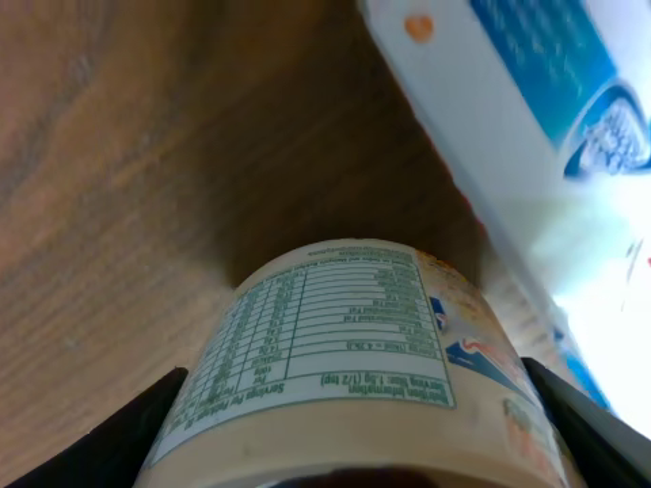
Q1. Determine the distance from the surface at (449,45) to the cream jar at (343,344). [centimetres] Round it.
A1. 6

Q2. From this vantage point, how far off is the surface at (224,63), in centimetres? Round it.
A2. 10

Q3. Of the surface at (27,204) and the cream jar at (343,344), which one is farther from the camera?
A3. surface at (27,204)

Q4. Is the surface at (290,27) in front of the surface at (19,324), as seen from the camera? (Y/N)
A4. Y

